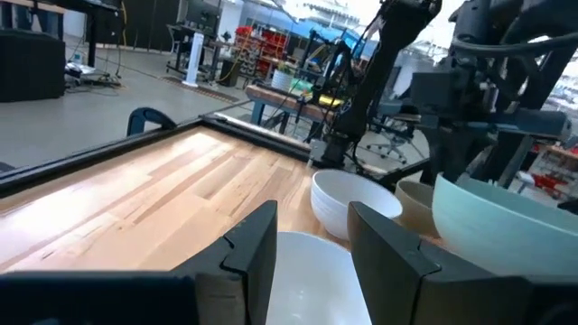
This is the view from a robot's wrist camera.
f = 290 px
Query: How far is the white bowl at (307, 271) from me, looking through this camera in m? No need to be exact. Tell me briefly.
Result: The range from the camera to the white bowl at (307, 271) is 0.31 m.
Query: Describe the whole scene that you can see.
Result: Your dark gripper fingers are in the foreground, over a table where there are several bowls, some white or pale and one brownish. A black robot arm stands at the right, near a large pale green bowl. Behind the table is a cluttered workshop or lab with a grey floor, workbenches, equipment and bright windows.
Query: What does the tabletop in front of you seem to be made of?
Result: Light-coloured wood
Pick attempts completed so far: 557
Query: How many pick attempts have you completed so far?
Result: I have completed 557 pick attempts so far.
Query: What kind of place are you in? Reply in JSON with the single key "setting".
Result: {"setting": "workshop or robotics lab"}
